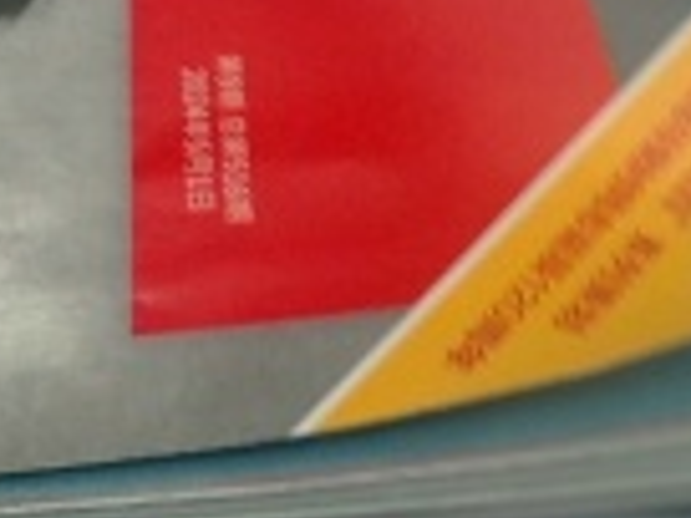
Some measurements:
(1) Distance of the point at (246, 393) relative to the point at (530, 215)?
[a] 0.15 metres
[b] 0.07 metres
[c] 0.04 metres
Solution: c
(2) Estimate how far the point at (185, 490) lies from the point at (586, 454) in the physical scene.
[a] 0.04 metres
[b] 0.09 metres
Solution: a
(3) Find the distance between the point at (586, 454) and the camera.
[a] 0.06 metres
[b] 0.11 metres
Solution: b
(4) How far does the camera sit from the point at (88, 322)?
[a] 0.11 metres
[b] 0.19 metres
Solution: a
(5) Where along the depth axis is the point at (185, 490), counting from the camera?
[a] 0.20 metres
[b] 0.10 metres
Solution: b
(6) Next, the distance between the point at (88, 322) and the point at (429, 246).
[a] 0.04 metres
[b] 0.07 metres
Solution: a
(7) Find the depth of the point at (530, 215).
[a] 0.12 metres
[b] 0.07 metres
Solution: a
